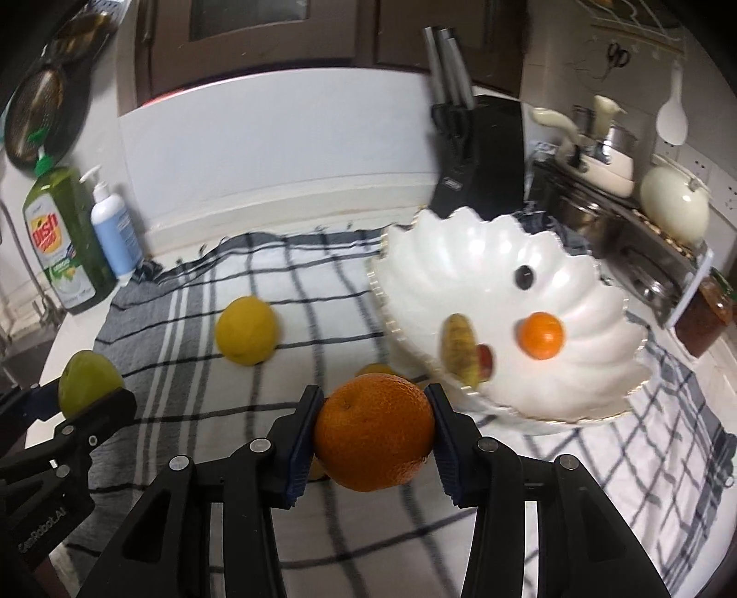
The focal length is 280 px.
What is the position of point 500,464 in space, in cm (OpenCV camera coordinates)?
(3.4, 4.0, 6.3)

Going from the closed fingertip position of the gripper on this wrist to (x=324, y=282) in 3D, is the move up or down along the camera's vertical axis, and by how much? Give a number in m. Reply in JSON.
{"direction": "up", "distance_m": 0.075}

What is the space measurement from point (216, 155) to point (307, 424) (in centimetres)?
41.9

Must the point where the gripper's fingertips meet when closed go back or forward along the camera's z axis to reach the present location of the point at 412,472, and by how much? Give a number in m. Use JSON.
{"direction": "back", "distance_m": 0.042}

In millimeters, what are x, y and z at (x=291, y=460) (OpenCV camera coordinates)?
(-23, 40, 70)

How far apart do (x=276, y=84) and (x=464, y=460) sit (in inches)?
17.87

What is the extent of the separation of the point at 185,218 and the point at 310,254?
0.758 feet

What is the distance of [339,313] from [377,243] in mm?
145

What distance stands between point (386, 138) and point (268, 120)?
0.630ft

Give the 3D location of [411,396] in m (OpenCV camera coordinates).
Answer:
(0.013, 0.028, 0.096)

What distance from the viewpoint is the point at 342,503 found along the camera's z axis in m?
0.16

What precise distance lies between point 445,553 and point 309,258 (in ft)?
1.12

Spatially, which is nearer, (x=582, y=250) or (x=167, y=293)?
(x=167, y=293)

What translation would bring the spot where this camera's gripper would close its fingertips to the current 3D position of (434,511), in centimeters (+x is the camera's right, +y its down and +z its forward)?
(4.0, 9.4, 2.4)

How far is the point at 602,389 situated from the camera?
0.19 metres

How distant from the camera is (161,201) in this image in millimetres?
328

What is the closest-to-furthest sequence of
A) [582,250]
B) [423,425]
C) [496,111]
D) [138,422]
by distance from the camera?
[423,425] → [138,422] → [496,111] → [582,250]

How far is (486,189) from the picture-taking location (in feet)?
1.27

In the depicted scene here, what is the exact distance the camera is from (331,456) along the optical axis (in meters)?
0.08

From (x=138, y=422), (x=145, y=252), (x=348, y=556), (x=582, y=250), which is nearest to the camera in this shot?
(x=348, y=556)

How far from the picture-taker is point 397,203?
0.48 m

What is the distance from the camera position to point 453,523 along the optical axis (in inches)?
5.76

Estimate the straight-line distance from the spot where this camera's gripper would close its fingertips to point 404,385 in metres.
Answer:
0.03

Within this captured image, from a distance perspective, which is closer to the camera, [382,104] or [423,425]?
[423,425]

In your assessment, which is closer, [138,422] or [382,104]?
[138,422]

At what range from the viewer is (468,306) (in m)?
0.29

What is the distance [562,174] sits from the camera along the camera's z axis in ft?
1.29
